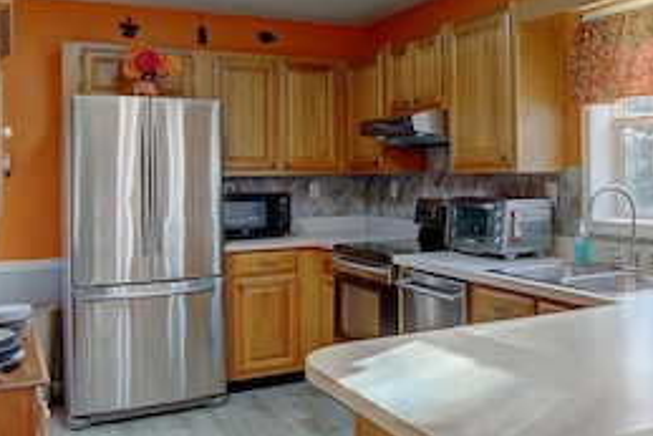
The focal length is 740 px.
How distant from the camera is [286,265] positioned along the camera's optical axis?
16.4 ft

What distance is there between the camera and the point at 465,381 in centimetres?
156

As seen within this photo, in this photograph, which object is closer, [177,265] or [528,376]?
[528,376]

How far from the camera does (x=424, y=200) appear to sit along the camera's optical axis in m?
4.64

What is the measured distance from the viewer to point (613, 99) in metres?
3.21

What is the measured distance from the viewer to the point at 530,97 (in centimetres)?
349

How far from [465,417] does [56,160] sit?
425cm

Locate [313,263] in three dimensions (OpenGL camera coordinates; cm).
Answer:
(-5, -29, -505)

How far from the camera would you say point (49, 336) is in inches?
190

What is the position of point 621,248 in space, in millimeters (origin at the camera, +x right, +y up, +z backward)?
(1358, -138, -3228)

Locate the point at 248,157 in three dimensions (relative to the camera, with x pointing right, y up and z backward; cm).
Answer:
(-50, 43, -522)

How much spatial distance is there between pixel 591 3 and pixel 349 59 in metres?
2.63

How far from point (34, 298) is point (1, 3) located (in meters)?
3.01

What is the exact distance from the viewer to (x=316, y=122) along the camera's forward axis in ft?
17.6

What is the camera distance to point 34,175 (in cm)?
500

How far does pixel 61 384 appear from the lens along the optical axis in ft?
16.1

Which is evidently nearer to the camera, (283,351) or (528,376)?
(528,376)

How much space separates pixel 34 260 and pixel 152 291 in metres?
0.94

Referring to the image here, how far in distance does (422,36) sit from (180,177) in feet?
5.55

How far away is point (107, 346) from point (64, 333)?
0.30m
